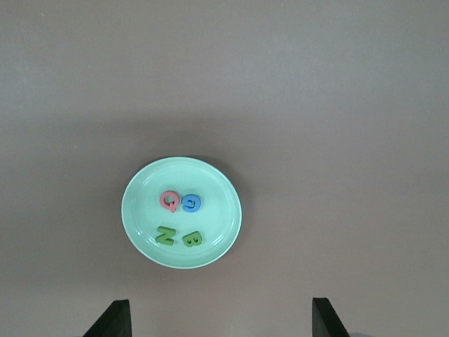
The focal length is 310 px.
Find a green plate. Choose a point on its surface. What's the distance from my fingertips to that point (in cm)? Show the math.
Where the fingertips would meet: at (221, 304), depth ≈ 16.4 cm
Green plate: at (181, 212), depth ≈ 53.1 cm
Ahead = object depth - fingertip depth = 53.1 - 16.4 = 36.7 cm
Right of the fingertips ≈ -9.3 cm
Down from the fingertips ≈ -2.4 cm
Straight-line distance = √(ahead² + right² + down²) = √(36.7² + (-9.3)² + (-2.4)²) = 37.9 cm
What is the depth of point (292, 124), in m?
0.49
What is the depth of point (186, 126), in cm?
49.0
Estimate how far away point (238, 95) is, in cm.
47.7
